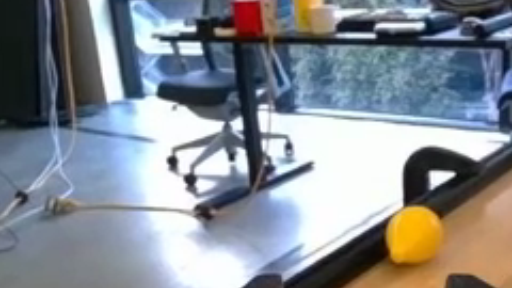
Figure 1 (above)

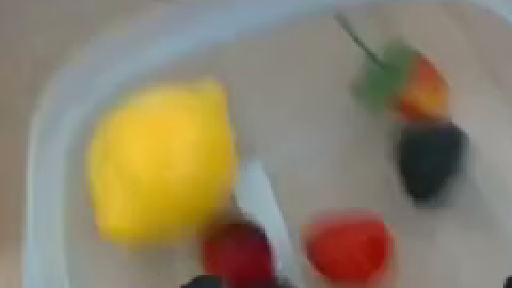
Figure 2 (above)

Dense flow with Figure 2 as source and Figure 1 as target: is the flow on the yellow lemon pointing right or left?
Right
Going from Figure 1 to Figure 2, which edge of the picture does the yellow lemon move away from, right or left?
Right
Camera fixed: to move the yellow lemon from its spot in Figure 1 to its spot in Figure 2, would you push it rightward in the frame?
No
